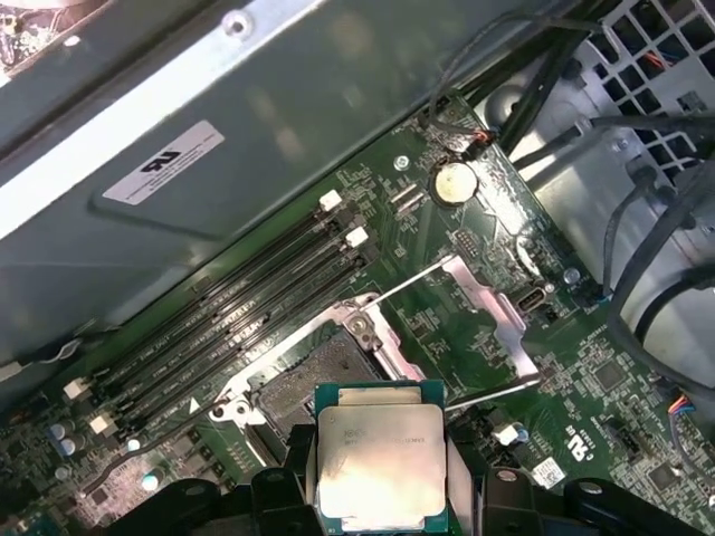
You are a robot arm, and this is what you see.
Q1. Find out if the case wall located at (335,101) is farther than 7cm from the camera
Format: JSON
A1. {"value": true}

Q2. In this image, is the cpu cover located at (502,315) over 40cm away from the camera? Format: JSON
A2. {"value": false}

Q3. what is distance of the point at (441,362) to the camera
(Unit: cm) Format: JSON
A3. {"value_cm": 21.9}

